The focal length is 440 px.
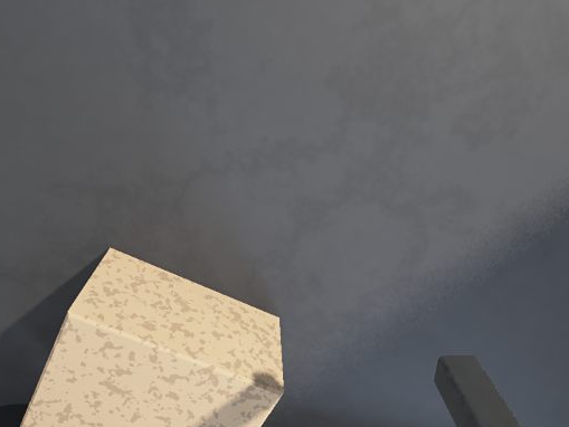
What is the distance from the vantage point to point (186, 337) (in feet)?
0.438

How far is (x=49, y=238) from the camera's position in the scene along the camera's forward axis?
15.1cm

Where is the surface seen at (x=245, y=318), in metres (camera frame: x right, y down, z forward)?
(-0.014, 0.037, 0.157)

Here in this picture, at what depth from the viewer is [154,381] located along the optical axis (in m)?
0.129

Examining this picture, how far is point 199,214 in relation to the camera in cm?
15.0

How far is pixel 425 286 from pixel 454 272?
0.012m

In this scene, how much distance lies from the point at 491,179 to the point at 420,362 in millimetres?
79

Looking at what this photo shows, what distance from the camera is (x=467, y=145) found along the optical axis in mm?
145

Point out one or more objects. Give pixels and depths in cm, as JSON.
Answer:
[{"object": "box", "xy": [153, 377], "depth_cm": 12.9}]

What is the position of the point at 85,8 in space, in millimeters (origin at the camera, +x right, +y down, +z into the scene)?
(-56, -58, 123)

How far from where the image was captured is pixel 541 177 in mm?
151

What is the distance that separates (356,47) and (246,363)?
101mm

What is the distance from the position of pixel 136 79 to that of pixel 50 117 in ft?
0.098

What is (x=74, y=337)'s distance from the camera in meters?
0.122

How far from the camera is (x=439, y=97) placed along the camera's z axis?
13.9cm
